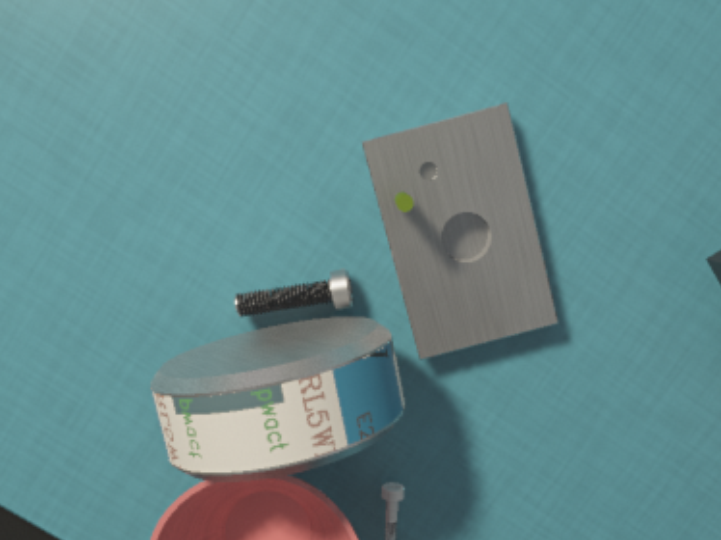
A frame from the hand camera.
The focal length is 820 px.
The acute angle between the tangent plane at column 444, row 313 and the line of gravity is 90 degrees.
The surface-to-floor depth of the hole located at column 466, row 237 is 1.1 centimetres.
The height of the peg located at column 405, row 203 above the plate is 3.3 centimetres.
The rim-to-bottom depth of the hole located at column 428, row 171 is 0.3 centimetres.
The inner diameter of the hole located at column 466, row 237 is 1.9 centimetres.
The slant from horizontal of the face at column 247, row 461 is 10 degrees.
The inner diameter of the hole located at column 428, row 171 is 0.7 centimetres.
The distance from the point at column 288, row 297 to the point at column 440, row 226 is 6.5 centimetres.
